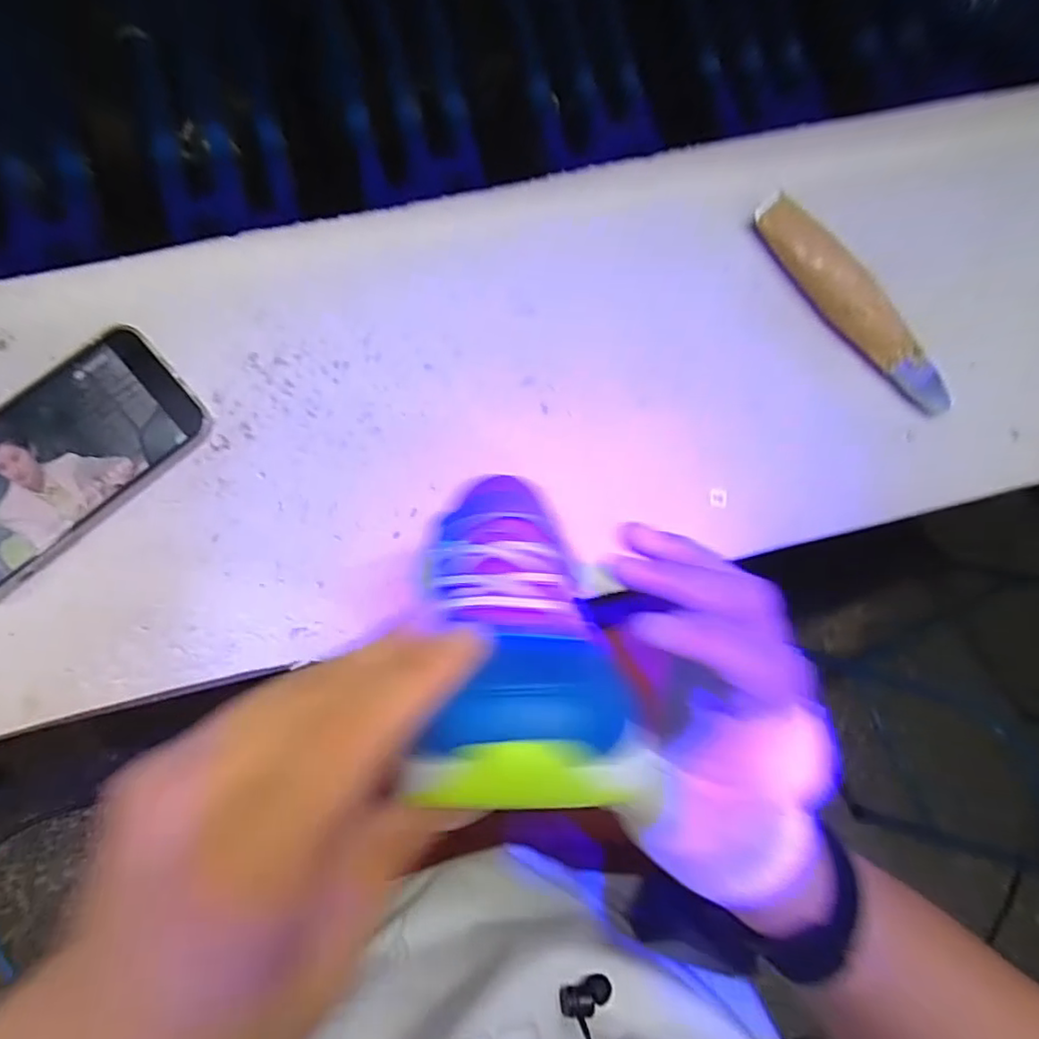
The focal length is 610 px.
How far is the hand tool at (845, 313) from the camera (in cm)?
37.7
